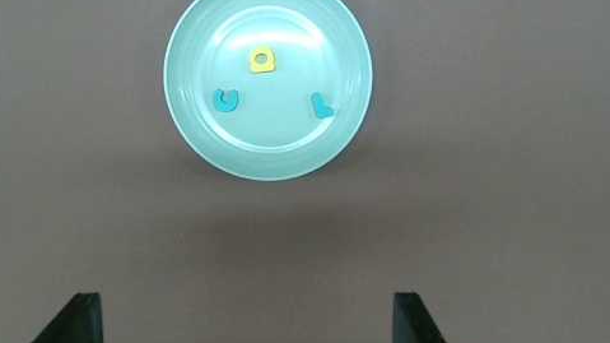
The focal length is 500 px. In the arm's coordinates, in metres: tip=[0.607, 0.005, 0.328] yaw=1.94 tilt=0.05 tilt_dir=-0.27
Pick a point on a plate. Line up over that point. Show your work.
Plate: at (269, 65)
Spot straight below the gripper: (279, 138)
Gap right in the image ≈ -0.009 m
Gap up in the image ≈ 0.072 m
Image right, in the arm's axes = (cos(yaw), sin(yaw)) = (cos(1.94), sin(1.94)) = (-0.361, 0.933)
Image up, in the arm's axes = (-sin(yaw), cos(yaw)) = (-0.933, -0.361)
Move = gap right × image right + gap up × image up = -0.009 × (-0.361, 0.933) + 0.072 × (-0.933, -0.361) = (-0.064, -0.034) m
New position = tip + move = (0.607, 0.005) + (-0.064, -0.034) = (0.543, -0.029) m
Distance to move = √((-0.064)² + (-0.034)²) = 0.072 m
Lined up to begin with (within 0.02 m)? 0.072 ≥ 0.02, so no
